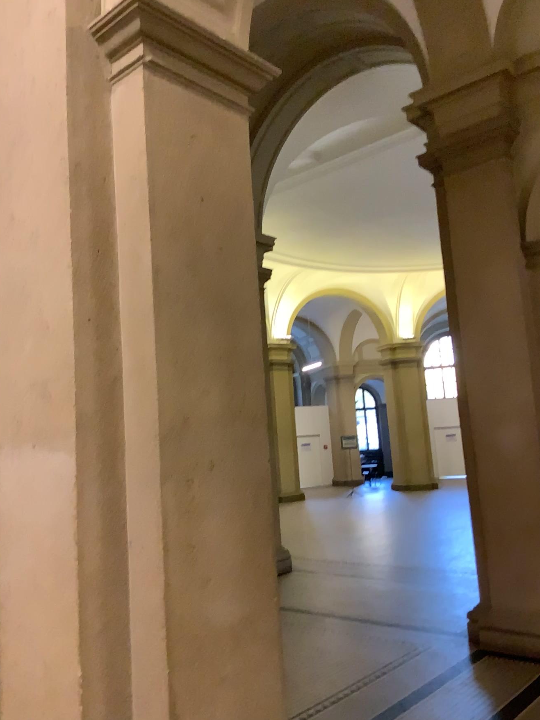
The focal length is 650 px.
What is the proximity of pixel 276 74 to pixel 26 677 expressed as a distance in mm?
2438

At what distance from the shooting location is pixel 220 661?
2.15 m

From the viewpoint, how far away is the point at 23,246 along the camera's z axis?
2327 mm

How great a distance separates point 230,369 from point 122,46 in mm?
1198

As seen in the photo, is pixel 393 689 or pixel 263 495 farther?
pixel 393 689

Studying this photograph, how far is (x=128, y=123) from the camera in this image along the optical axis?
7.42ft

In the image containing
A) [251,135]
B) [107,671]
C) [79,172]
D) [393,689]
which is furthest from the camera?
[393,689]

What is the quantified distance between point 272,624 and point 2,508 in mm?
1041

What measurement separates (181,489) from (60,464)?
409 mm

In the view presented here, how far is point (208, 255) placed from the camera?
92.9 inches

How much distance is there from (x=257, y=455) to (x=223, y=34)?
162cm

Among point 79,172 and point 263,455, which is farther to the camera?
point 263,455

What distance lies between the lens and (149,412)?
2.17m

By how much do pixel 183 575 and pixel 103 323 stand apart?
33.7 inches

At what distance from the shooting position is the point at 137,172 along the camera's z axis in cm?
224

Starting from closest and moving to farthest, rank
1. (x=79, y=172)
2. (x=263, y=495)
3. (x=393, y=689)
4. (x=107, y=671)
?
1. (x=107, y=671)
2. (x=79, y=172)
3. (x=263, y=495)
4. (x=393, y=689)

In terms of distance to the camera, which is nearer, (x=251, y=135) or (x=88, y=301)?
(x=88, y=301)

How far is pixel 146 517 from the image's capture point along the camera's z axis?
7.06 ft

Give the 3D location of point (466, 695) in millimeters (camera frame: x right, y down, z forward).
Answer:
(1235, 2106, 4153)

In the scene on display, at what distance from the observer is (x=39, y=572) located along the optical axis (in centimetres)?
219

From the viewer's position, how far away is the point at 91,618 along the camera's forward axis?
2012 mm

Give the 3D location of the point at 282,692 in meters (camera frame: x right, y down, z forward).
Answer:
(0.04, 1.19, 2.35)

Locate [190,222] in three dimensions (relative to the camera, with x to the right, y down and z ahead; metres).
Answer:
(-0.28, -0.49, 2.30)
